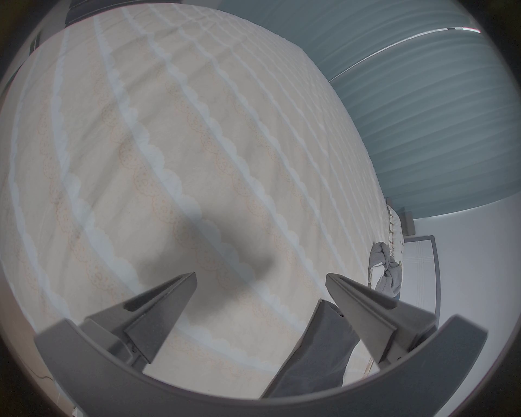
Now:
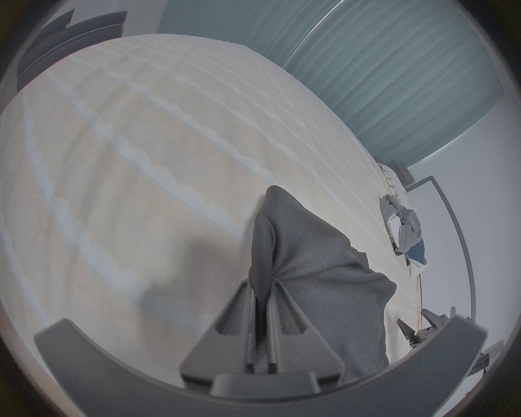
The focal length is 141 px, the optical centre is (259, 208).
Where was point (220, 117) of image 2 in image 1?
[245, 129]
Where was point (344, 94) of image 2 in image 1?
[380, 128]
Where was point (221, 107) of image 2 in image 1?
[250, 117]
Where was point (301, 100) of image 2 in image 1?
[334, 124]
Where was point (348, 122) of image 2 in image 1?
[374, 157]
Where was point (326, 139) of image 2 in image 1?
[343, 173]
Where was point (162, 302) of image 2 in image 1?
[144, 290]
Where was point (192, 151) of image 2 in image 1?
[205, 163]
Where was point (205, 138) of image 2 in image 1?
[222, 150]
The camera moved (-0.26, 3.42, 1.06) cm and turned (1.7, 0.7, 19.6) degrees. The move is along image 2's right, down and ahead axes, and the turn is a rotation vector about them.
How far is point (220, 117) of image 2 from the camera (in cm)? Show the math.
Match in image 1: (245, 129)
Lens distortion: too large to triangulate
Estimated depth ≈ 16.4 cm
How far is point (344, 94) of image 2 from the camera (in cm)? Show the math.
Match in image 1: (380, 128)
Lens distortion: too large to triangulate
Estimated depth ≈ 92.0 cm
